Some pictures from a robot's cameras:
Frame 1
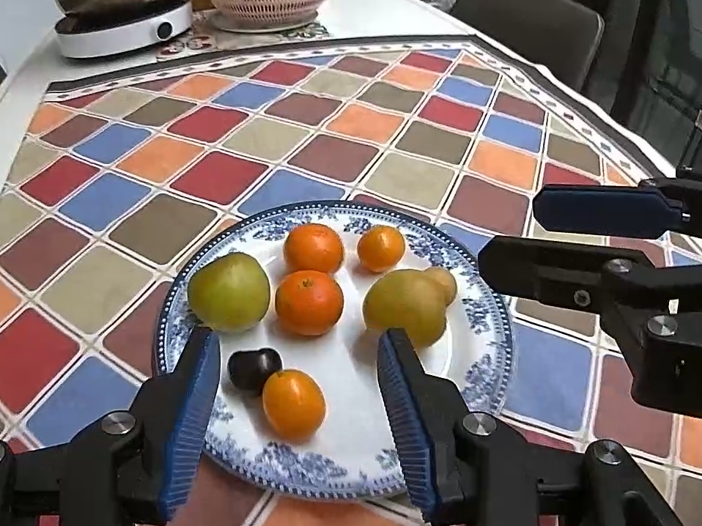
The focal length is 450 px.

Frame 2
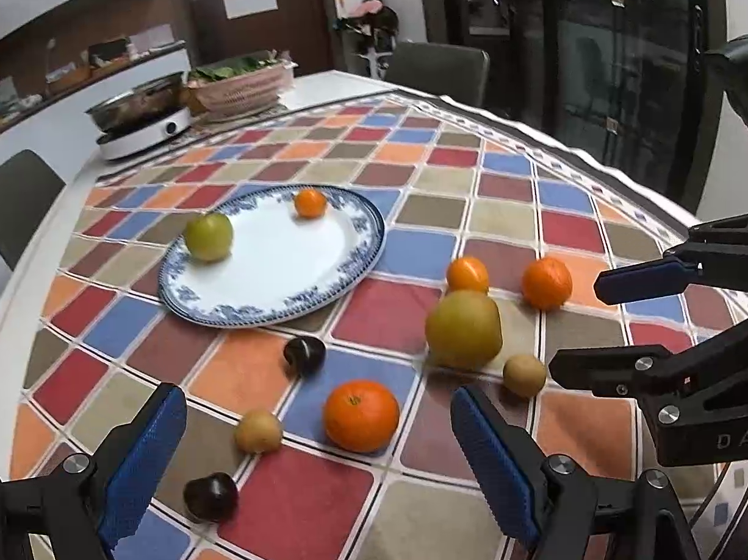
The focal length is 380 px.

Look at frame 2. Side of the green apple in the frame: left.
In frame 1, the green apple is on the left.
